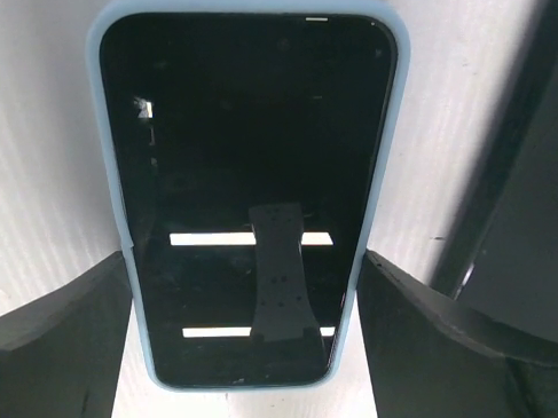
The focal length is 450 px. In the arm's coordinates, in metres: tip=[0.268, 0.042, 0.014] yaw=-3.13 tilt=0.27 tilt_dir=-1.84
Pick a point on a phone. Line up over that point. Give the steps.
Phone: at (246, 102)
Where the gripper would land: (245, 259)
Gap right in the image: about 0.000 m
Gap up in the image: about 0.059 m
Image right, in the arm's axes = (cos(yaw), sin(yaw)) = (cos(-3.13), sin(-3.13)) = (-1.000, -0.012)
Image up, in the arm's axes = (-sin(yaw), cos(yaw)) = (0.012, -1.000)
Move = gap right * image right + gap up * image up = 0.000 * (-1.000, -0.012) + 0.059 * (0.012, -1.000) = (0.001, -0.059) m
New position = tip + move = (0.268, 0.042) + (0.001, -0.059) = (0.269, -0.017) m
Length of the move = sqrt(0.001^2 + (-0.059)^2) = 0.059 m
Lined up already (within 0.02 m)? 0.059 >= 0.02, so no
